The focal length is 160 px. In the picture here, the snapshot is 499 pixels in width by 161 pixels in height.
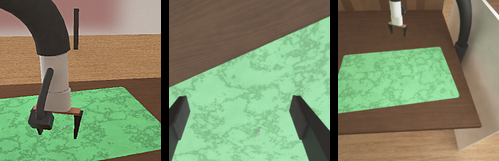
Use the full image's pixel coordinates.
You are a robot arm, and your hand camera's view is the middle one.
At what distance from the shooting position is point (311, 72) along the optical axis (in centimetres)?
23.4

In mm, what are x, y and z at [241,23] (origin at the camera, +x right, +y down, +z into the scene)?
(-10, -70, 191)

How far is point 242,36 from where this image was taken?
0.200m

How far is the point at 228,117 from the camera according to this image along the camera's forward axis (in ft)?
0.939

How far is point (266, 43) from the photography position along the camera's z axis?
207mm

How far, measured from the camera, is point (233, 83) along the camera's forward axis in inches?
9.52

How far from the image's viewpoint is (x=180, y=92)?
24.9 cm

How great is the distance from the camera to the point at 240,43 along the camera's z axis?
20.6 cm

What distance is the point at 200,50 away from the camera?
0.210m

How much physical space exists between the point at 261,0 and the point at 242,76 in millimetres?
104

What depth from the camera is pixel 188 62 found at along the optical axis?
0.220 meters

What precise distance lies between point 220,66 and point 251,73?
47 millimetres

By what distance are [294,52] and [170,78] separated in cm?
18.6

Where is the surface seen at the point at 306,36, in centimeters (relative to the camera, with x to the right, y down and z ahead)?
(7.2, -5.5, 20.2)

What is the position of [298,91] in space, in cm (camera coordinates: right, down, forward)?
(7.8, 1.7, 25.4)
